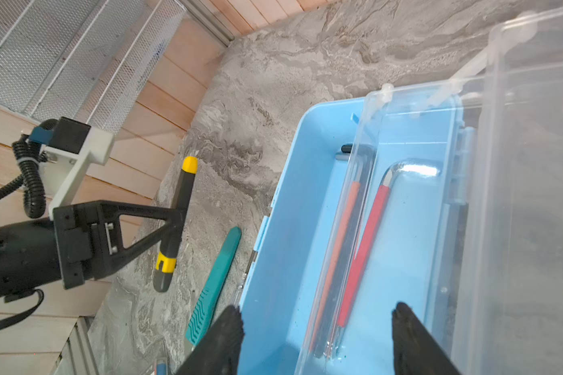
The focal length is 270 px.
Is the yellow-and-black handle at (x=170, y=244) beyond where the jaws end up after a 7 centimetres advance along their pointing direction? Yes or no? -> Yes
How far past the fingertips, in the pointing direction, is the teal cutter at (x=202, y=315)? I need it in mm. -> Roughly 170 millimetres
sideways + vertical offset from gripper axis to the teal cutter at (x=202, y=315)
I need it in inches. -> Left by 5.4 inches and down by 9.1 inches
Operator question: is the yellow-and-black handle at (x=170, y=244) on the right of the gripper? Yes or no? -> No
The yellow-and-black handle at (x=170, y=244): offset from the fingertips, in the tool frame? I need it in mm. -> Left by 150 millimetres, down by 117 millimetres and forward by 166 millimetres
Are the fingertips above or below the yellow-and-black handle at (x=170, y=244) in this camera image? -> Below
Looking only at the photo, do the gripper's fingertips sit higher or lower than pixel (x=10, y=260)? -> Lower
